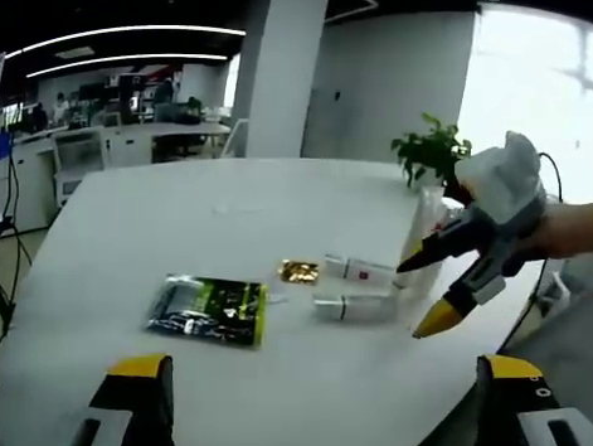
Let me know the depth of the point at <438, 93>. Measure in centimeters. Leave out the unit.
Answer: 225.1
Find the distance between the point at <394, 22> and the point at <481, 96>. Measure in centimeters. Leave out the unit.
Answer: 152.2
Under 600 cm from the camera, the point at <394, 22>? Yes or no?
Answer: Yes
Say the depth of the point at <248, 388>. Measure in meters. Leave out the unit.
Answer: 0.233
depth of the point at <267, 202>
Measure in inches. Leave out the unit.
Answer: 28.5
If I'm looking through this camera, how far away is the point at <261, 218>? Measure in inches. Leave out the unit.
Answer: 24.4
